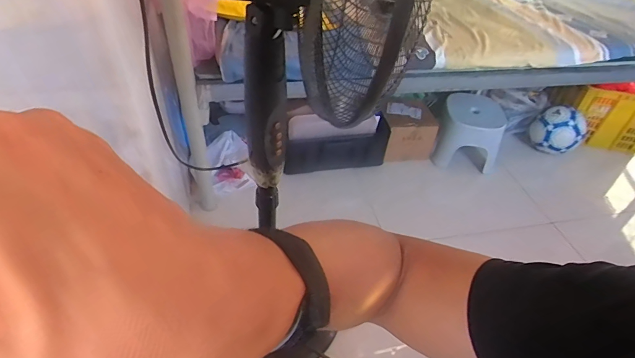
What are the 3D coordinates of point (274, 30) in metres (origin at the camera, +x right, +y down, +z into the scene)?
(-0.059, -0.205, 0.538)

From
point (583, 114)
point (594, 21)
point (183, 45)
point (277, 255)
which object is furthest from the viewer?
point (583, 114)

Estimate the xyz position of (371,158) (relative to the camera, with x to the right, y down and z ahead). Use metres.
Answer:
(0.203, -0.075, 1.459)

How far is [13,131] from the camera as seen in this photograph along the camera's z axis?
0.101 metres

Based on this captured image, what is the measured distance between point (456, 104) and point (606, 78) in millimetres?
531

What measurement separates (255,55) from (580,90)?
53.14 inches

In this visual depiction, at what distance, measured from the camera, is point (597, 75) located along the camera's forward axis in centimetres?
134.5

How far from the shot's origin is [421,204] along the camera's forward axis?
1593 mm

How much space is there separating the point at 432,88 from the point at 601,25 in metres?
0.761

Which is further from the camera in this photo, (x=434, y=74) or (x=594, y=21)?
(x=594, y=21)

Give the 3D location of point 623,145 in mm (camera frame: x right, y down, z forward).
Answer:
(1333, -147, 1696)

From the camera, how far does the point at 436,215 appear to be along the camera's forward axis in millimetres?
1599

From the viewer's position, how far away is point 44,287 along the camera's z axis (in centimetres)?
9.6

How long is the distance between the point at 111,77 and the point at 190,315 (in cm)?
54.5

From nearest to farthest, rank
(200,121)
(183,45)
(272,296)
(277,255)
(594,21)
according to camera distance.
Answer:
(272,296) < (277,255) < (183,45) < (200,121) < (594,21)

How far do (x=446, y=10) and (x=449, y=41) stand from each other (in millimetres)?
213

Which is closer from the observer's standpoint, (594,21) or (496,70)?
(496,70)

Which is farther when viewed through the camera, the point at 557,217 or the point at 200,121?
the point at 557,217

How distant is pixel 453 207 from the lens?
157.7 centimetres

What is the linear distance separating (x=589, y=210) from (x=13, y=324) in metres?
1.746

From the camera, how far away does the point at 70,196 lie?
0.108 meters

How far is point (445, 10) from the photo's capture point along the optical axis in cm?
125.6

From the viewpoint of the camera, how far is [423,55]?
1.057 metres
